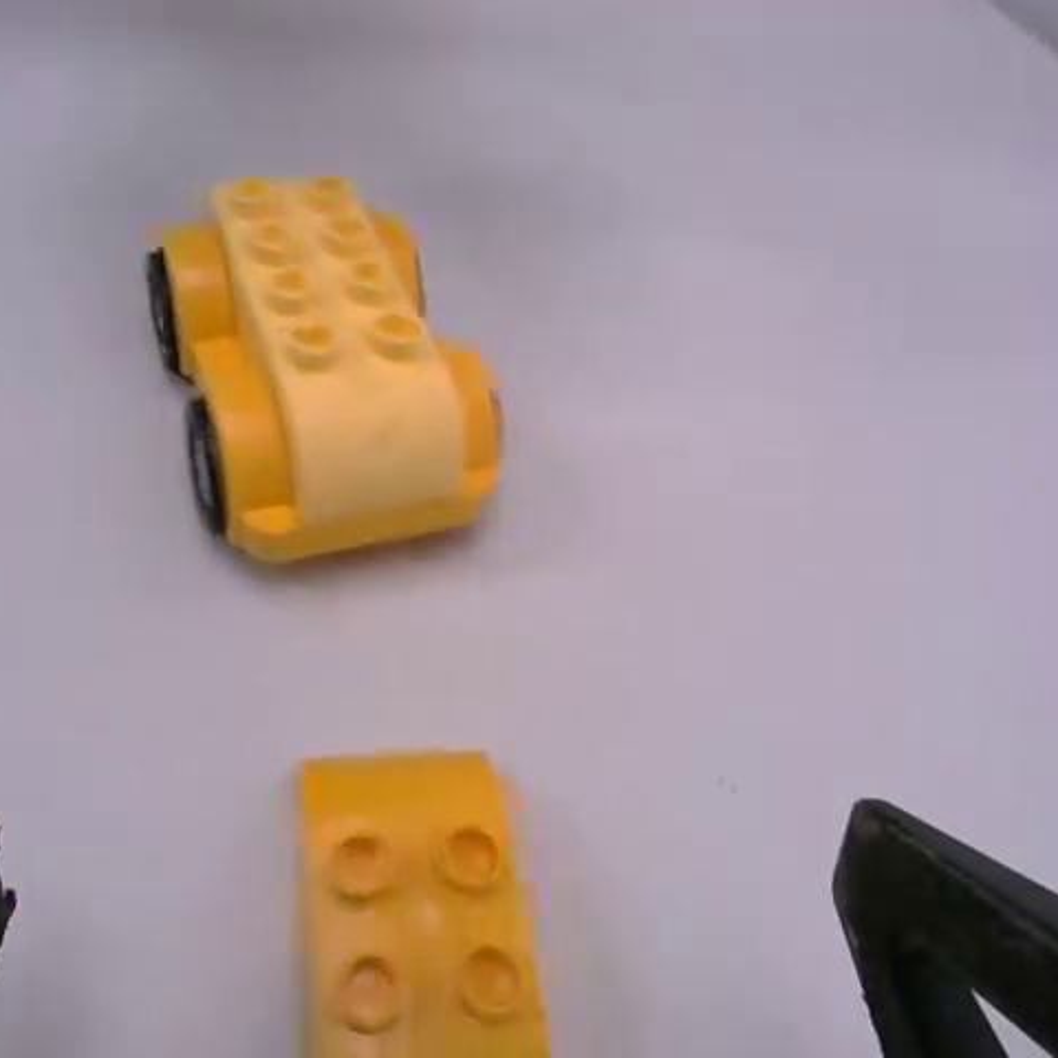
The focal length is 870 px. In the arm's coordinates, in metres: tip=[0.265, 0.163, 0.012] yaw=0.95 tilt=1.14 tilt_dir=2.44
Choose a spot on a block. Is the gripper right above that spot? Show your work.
Block: pixel (422, 933)
Spot straight below the gripper: (377, 936)
Error right in the image ≈ 0.007 m
Error up in the image ≈ 0.001 m
Image right, in the arm's axes = (cos(yaw), sin(yaw)) = (cos(0.95), sin(0.95)) = (0.582, 0.813)
Image up, in the arm's axes = (-sin(yaw), cos(yaw)) = (-0.813, 0.582)
Move = error right × image right + error up × image up = 0.007 × (0.582, 0.813) + 0.001 × (-0.813, 0.582) = (0.003, 0.006) m
Target = tip + move = (0.265, 0.163) + (0.003, 0.006) = (0.268, 0.169) m
Length of the move = √(0.003² + 0.006²) = 0.007 m
Lined up (within 0.02 m)? 0.007 < 0.02, so yes
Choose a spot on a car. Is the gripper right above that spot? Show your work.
Car: pixel (351, 419)
Spot straight below the gripper: (377, 936)
Error right in the image ≈ -0.010 m
Error up in the image ≈ 0.086 m
Image right, in the arm's axes = (cos(yaw), sin(yaw)) = (cos(0.95), sin(0.95)) = (0.582, 0.813)
Image up, in the arm's axes = (-sin(yaw), cos(yaw)) = (-0.813, 0.582)
Move = error right × image right + error up × image up = -0.010 × (0.582, 0.813) + 0.086 × (-0.813, 0.582) = (-0.076, 0.042) m
Target = tip + move = (0.265, 0.163) + (-0.076, 0.042) = (0.189, 0.205) m
Length of the move = √((-0.076)² + 0.042²) = 0.087 m
Lined up (within 0.02 m)? 0.087 ≥ 0.02, so no
